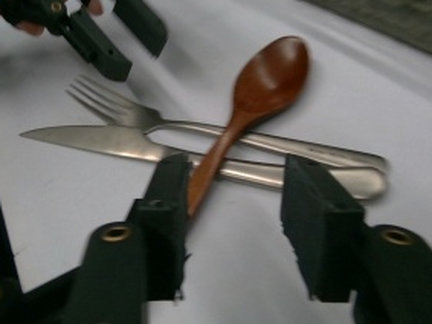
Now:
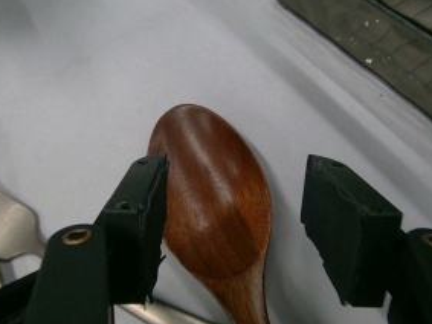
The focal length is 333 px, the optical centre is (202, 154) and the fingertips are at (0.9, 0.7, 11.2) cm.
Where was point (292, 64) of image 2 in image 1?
[309, 26]
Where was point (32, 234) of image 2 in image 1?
[159, 120]
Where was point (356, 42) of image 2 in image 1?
[348, 7]
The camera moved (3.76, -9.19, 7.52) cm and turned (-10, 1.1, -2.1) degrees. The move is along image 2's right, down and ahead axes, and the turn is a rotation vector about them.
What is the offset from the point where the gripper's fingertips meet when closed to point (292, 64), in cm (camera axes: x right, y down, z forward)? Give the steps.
In image 1: (309, 26)
Lens distortion: small
Without the rotation = (309, 26) rotated by (10, -1.1, 2.1) degrees = (317, -41)
Disparity in y = -41 - 64 = -105 px
Pixels from centre = -41 - 154 = -195 px
Depth = (focal length · move down - pixels from centre · move ahead) / disparity = (333 · (-9.19) - (-195) · 7.52) / (-105) = (-3060.27 - (-1466.4)) / (-105) = -1593.87 / (-105) = 15.2 cm
Right of the camera = (x - centre x) · depth / focal length = (292 - 202) · 15.2 / 333 = 4.1 cm
Down from the camera = (y - centre y) · depth / focal length = (64 - 154) · 15.2 / 333 = -4.1 cm
Offset = (right, down, depth) - fingertips = (4.1, -4.1, 15.2) - (0.9, 0.7, 11.2) = (3.2, -4.8, 4.0) cm
Between the fingers? no
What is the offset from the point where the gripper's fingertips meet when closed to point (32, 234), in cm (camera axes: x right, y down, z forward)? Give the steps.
In image 1: (159, 120)
Lens distortion: small
Without the rotation = (159, 120) rotated by (10, -1.1, 2.1) degrees = (153, 58)
Disparity in y = 58 - 234 = -176 px
Pixels from centre = 58 - 154 = -96 px
Depth = (focal length · move down - pixels from centre · move ahead) / disparity = (333 · (-9.19) - (-96) · 7.52) / (-176) = (-3060.27 - (-721.92)) / (-176) = -2338.35 / (-176) = 13.3 cm
Right of the camera = (x - centre x) · depth / focal length = (32 - 202) · 13.3 / 333 = -6.8 cm
Down from the camera = (y - centre y) · depth / focal length = (234 - 154) · 13.3 / 333 = 3.2 cm
Offset = (right, down, depth) - fingertips = (-6.8, 3.2, 13.3) - (0.9, 0.7, 11.2) = (-7.7, 2.5, 2.1) cm
Between the fingers? no
